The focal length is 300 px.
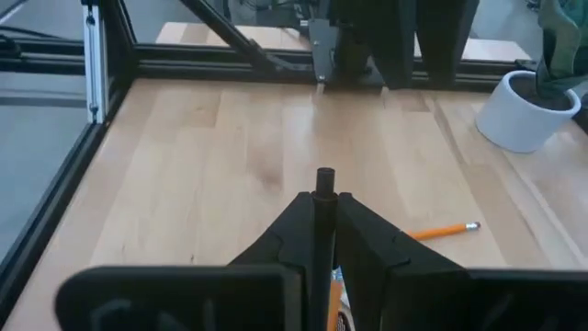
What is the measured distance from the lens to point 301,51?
0.526 meters

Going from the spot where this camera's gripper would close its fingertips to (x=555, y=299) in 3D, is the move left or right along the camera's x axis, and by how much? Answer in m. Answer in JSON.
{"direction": "right", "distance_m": 0.020}

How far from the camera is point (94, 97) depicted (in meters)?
0.404

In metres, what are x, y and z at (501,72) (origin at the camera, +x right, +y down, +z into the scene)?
(0.381, -0.170, 0.538)

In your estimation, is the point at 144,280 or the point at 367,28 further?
the point at 367,28

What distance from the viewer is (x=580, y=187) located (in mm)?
390

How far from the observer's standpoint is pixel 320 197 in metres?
0.105

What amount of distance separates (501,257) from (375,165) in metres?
0.170

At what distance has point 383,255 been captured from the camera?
2.56 inches

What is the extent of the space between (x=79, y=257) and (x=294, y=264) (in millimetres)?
314

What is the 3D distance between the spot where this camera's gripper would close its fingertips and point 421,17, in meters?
0.137

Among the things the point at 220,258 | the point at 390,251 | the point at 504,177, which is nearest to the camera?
the point at 390,251

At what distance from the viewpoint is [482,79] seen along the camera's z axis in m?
0.519

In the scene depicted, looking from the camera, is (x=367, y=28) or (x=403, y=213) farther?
(x=403, y=213)

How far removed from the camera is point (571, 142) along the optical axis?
1.470ft

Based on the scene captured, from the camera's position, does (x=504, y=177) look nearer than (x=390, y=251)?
No

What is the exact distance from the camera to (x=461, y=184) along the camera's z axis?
379mm

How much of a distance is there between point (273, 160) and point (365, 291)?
31.7cm

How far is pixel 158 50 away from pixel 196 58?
0.209ft

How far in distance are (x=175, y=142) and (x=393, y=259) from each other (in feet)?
1.237

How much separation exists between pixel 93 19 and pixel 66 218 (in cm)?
27.4

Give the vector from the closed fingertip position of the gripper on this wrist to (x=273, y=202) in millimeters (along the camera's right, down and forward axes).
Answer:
(-33, 25, 233)

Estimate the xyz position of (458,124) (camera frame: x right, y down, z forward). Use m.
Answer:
(0.258, -0.062, 0.458)

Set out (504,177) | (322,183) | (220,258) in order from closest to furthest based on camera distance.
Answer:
(322,183), (220,258), (504,177)

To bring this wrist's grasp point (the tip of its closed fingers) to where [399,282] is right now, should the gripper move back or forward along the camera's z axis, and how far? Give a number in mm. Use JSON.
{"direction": "back", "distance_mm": 54}

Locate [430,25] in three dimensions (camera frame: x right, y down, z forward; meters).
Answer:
(0.078, -0.079, 0.167)

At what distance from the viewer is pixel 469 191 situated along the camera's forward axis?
37.2 cm
